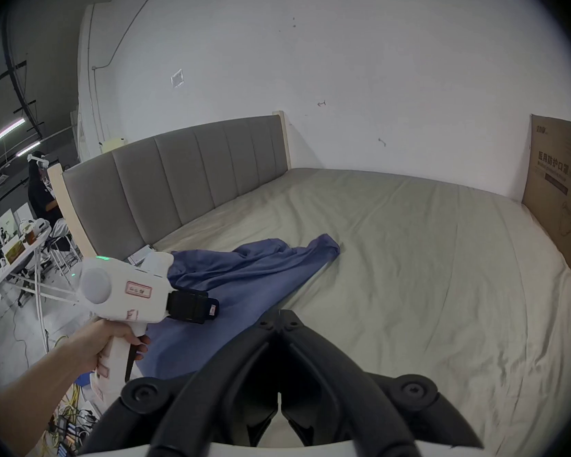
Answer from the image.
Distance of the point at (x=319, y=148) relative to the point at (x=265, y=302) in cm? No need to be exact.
102 cm
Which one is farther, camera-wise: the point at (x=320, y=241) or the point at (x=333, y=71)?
the point at (x=333, y=71)
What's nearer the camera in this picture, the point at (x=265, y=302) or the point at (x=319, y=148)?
the point at (x=265, y=302)
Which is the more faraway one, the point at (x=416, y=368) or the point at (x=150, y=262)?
the point at (x=150, y=262)
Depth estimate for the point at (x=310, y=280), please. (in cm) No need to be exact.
37 cm
